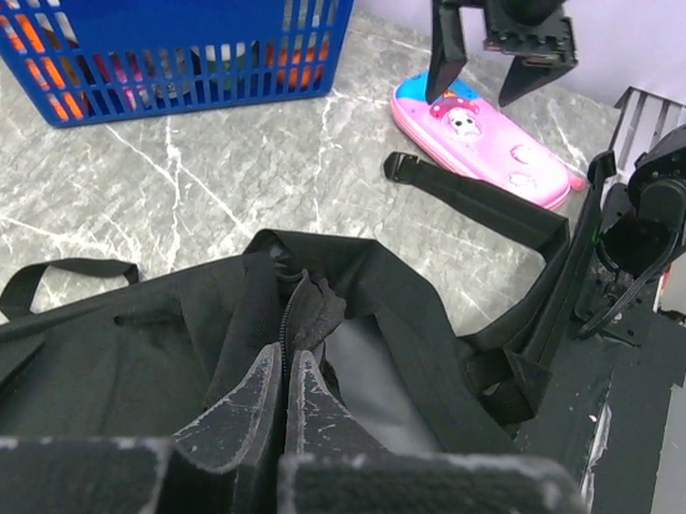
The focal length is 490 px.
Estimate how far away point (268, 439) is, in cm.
8.2
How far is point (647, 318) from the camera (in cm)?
46.2
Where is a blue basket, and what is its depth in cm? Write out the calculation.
Position in the image: (92, 61)
Edge pixels: (6, 63), (337, 63)
Size in pixels = 337 − 6 = 331 px
Real size ≈ 33.6 cm
Depth = focal length × real size / size in pixels = 490 × 33.6 / 331 = 49.7 cm
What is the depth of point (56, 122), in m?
0.53
